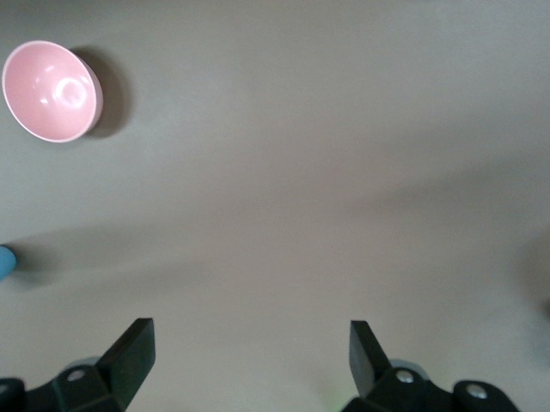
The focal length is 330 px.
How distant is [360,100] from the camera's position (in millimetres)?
495

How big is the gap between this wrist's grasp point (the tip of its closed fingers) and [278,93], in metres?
0.408

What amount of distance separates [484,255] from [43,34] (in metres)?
0.779

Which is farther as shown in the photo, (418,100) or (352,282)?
(352,282)

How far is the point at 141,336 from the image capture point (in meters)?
0.135

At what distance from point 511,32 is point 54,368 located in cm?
100.0

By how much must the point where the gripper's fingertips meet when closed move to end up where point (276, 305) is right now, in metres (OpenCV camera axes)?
(0.009, 0.120, 0.441)

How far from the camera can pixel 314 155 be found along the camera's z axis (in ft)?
1.717

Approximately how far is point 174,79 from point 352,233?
0.373m

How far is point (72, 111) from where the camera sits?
514 millimetres

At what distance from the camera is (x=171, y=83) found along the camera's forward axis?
505 millimetres

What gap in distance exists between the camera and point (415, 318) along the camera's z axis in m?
0.595

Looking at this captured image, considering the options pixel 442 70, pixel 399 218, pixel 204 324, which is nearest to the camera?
pixel 442 70

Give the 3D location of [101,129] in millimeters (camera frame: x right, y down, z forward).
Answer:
(-282, -126, 531)

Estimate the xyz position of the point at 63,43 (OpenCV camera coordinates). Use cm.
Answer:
(-32.3, -24.8, 49.7)

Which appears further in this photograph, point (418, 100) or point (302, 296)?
point (302, 296)

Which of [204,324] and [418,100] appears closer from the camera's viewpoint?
[418,100]

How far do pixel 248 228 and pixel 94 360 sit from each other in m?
0.433

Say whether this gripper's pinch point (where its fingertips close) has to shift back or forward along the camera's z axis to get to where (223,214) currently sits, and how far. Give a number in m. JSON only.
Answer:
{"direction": "forward", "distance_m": 0.397}

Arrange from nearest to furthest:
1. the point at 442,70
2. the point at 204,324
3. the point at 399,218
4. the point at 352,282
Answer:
the point at 442,70 → the point at 399,218 → the point at 352,282 → the point at 204,324

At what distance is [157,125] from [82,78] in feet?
0.415

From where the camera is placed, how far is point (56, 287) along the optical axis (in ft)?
2.045

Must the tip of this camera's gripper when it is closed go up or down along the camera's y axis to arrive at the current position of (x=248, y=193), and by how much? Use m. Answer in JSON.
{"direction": "up", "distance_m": 0.082}

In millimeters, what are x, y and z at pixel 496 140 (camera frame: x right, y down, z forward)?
(332, -102, 499)

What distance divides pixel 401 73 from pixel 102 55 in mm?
447

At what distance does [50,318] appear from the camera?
645mm

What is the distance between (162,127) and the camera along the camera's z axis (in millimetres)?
525
